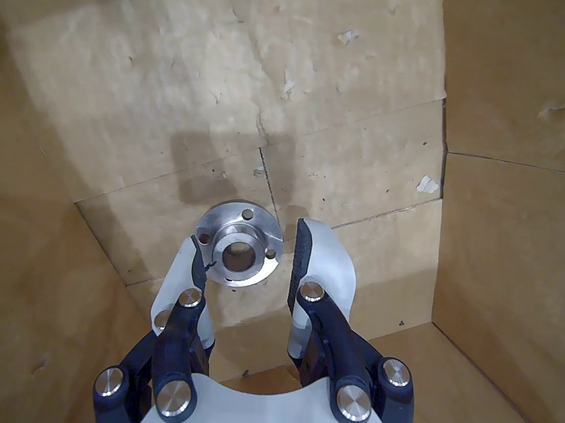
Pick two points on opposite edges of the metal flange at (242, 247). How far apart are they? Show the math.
Real size ≈ 5.3 cm
Endpoints: (229, 202), (253, 284)
Size in pixels = √((253 - 229)² + (284 - 202)²) = 85 px
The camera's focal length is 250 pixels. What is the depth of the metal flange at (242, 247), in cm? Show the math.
Depth = focal length · real size / size in pixels = 250 · 5.3 / 85 = 15.6 cm
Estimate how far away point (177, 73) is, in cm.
11.6
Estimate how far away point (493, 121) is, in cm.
10.8
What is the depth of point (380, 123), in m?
0.14
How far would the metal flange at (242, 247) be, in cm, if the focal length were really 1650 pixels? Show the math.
Depth = focal length · real size / size in pixels = 1650 · 5.3 / 85 = 102.9 cm
